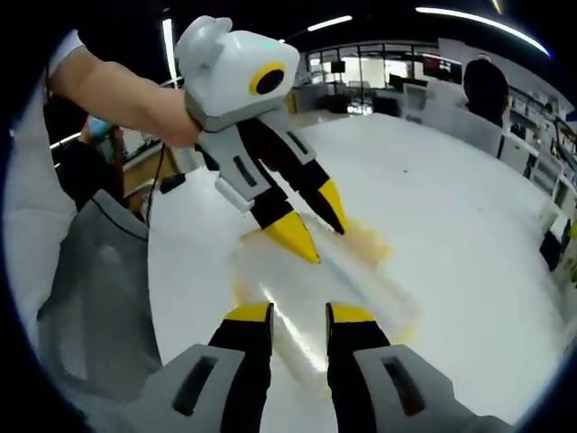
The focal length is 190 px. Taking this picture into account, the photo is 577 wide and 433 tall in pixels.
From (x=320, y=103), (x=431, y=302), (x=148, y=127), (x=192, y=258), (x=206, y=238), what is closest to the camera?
(x=148, y=127)

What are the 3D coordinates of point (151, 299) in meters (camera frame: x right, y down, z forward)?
(-0.236, 0.130, 0.226)

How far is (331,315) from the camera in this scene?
0.310ft

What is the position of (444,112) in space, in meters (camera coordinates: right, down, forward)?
(0.744, -0.540, 0.631)

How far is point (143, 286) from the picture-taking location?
28.0 cm

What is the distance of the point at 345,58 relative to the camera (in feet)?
12.197

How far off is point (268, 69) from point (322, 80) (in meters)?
5.825

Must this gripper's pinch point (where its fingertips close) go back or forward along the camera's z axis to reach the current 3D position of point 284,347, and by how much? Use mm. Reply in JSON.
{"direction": "forward", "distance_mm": 44}

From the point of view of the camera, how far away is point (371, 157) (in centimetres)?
46.6

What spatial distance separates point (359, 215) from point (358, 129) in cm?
52.5

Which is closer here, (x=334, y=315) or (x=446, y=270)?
(x=334, y=315)

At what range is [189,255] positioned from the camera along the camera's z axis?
291 mm

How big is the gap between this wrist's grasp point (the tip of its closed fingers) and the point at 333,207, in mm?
75

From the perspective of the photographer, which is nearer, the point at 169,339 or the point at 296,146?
the point at 296,146

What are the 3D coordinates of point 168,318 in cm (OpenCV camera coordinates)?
(-18.4, 14.3, 20.1)

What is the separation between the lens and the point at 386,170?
40.8 centimetres

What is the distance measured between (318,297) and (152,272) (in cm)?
29.5

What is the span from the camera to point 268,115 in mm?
146

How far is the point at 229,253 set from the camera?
0.285m

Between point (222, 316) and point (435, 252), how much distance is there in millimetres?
310

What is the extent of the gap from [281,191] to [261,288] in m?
0.148

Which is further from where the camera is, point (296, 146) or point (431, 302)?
point (431, 302)

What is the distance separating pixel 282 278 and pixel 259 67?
0.228 m

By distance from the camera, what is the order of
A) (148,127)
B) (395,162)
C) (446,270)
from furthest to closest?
(395,162) > (446,270) > (148,127)

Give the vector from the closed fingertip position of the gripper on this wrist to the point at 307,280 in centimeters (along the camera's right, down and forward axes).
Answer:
(0.3, 2.2, 10.5)

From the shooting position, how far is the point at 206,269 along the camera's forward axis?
10.43 inches

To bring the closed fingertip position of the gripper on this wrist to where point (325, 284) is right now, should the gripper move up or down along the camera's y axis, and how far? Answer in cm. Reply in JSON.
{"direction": "down", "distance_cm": 2.5}
